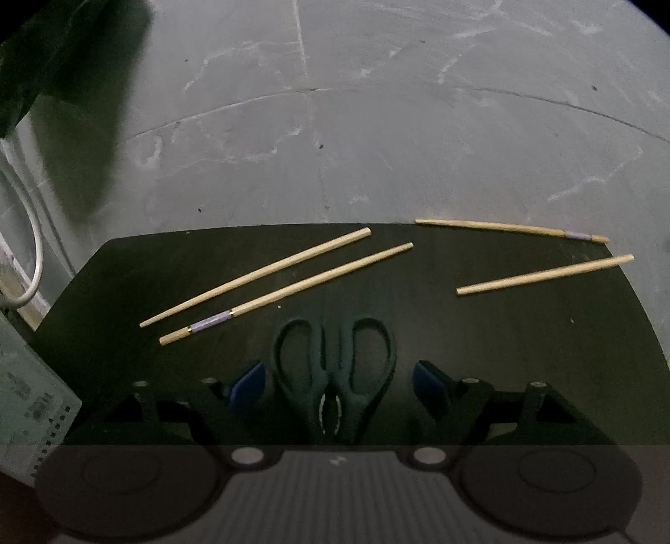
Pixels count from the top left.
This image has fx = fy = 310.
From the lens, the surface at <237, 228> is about 33.4 centimetres away.
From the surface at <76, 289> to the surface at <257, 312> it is 29.3 centimetres.
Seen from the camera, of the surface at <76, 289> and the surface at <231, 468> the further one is the surface at <76, 289>.
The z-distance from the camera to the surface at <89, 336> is 23.9 centimetres.
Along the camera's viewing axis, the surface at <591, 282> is 21.3 centimetres out.
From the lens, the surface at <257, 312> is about 23.7 centimetres away.
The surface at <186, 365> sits 20.7 centimetres from the camera.
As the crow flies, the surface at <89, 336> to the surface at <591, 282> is 48.7 centimetres.
